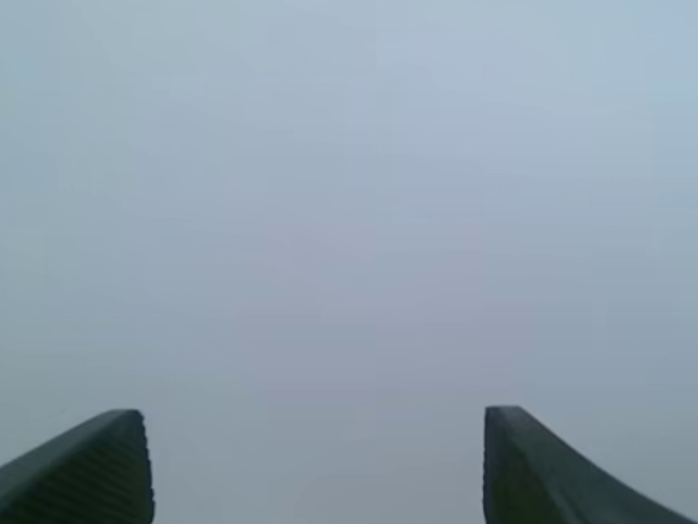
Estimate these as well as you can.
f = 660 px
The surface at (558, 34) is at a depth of 0.356 m.
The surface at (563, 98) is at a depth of 0.356 m.
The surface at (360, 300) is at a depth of 0.356 m.
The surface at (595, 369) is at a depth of 0.358 m.
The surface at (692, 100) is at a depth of 0.356 m.
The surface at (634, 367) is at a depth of 0.359 m.
